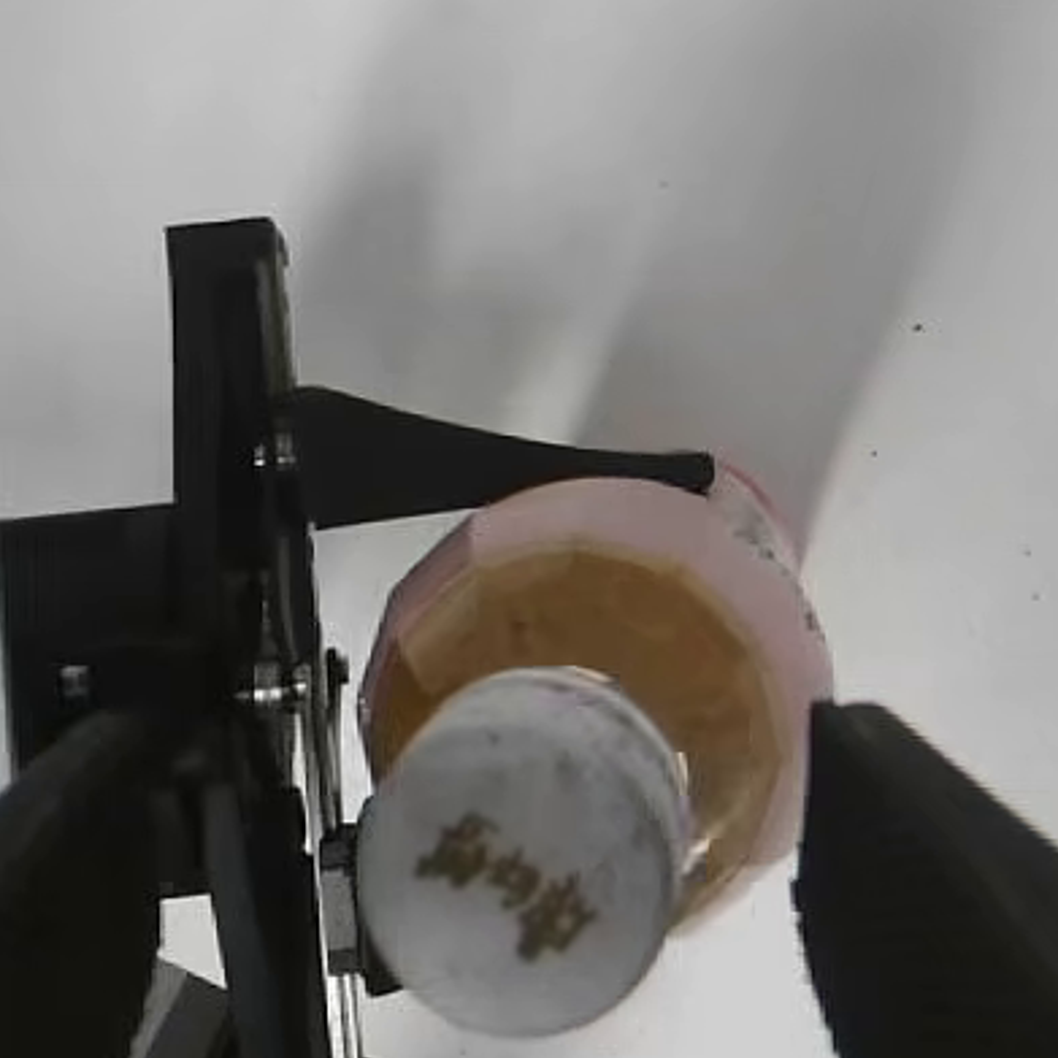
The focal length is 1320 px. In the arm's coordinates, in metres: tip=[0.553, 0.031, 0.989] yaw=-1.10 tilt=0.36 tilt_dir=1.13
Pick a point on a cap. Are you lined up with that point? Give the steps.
Cap: pixel (529, 853)
Spot straight below the gripper: (483, 807)
Offset right in the image ~ 0.006 m
Offset up in the image ~ -0.002 m
Image right, in the arm's axes = (cos(yaw), sin(yaw)) = (cos(-1.10), sin(-1.10)) = (0.454, -0.891)
Image up, in the arm's axes = (-sin(yaw), cos(yaw)) = (0.891, 0.454)
Move = offset right * image right + offset up * image up = 0.006 * (0.454, -0.891) + (-0.002) * (0.891, 0.454) = (0.001, -0.006) m
Target = tip + move = (0.553, 0.031) + (0.001, -0.006) = (0.554, 0.025) m
Length of the move = sqrt(0.001**2 + (-0.006)**2) = 0.006 m
Lined up (within 0.02 m)? 0.006 < 0.02, so yes
